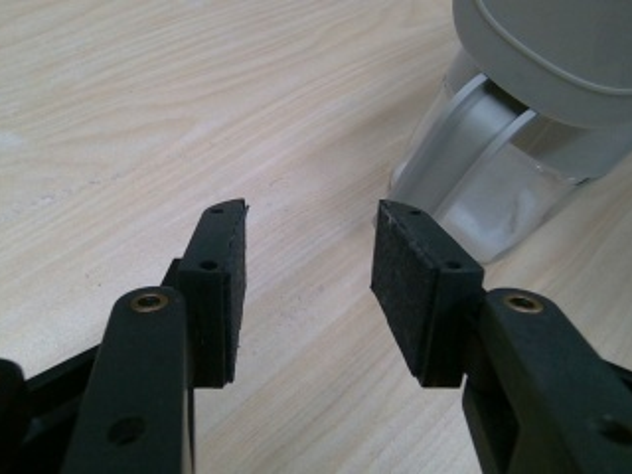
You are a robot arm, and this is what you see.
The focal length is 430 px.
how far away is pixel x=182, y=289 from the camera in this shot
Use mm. It's roughly 78 millimetres from the lens.
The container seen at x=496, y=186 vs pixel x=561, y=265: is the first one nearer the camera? yes
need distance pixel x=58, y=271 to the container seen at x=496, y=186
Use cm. Around 18.0 centimetres, point to point.
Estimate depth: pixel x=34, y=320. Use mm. Its depth is about 153 millimetres.
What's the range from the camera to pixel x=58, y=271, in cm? 16.6 centimetres from the camera.
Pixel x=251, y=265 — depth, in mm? That's 189 millimetres.
